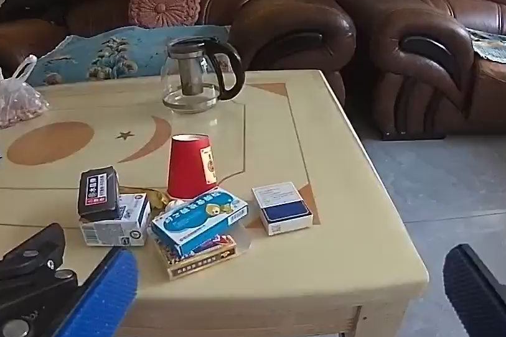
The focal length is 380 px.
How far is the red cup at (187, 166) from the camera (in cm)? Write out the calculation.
True size ≈ 6.2 cm
Opposite edges: (169, 166), (213, 166)
Size in the image = 213 - 169 = 44 px
Distance from the camera = focal length * true size / size in the image = 380 * 6.2 / 44 = 53.5 cm
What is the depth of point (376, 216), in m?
0.520
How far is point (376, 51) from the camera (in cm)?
149.2
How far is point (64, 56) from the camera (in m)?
1.441
